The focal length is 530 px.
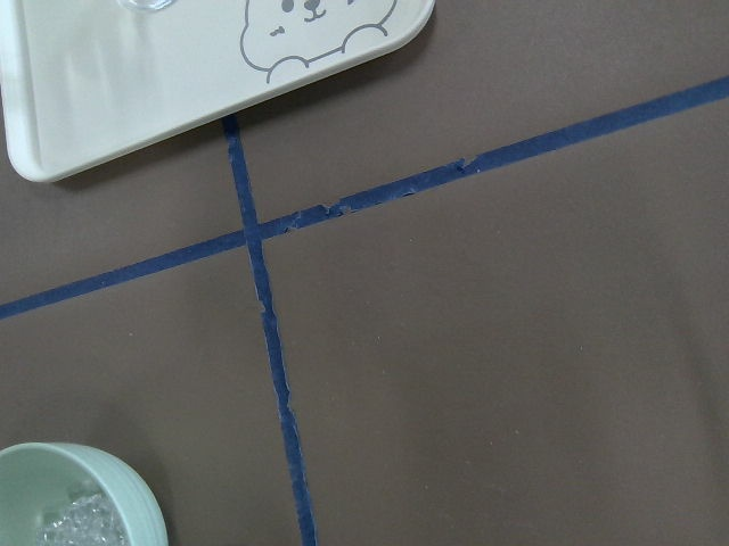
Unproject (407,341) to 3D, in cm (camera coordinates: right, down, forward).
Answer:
(2.3, 3.9, 28.8)

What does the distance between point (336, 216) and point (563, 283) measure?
5.09 inches

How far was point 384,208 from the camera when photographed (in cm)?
29.8

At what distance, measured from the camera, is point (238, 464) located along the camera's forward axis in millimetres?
312

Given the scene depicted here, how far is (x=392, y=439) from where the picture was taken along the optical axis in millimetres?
286

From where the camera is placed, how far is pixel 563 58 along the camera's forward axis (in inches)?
10.86

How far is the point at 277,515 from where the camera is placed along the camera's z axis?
0.990 feet

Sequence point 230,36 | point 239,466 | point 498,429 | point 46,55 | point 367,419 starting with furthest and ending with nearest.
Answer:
point 46,55, point 230,36, point 239,466, point 367,419, point 498,429

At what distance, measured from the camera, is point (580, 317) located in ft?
0.86

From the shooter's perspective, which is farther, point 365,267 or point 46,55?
point 46,55

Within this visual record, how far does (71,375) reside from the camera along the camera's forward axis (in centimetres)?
35.4

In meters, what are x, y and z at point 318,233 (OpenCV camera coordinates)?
(-0.028, -0.022, 0.309)

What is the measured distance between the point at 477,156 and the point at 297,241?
0.373ft

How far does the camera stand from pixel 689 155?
10.01 inches

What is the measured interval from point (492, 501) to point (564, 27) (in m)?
0.25

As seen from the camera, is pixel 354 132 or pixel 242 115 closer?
pixel 354 132

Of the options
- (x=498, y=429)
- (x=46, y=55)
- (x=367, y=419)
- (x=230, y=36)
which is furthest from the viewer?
(x=46, y=55)

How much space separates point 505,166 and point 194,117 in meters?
0.19

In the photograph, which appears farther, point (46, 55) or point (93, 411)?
point (46, 55)

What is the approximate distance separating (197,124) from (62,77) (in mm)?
131

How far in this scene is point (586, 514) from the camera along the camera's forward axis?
25.5 cm

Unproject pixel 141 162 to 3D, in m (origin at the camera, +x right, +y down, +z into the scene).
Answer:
(-0.149, -0.073, 0.351)

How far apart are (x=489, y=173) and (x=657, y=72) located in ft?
0.31
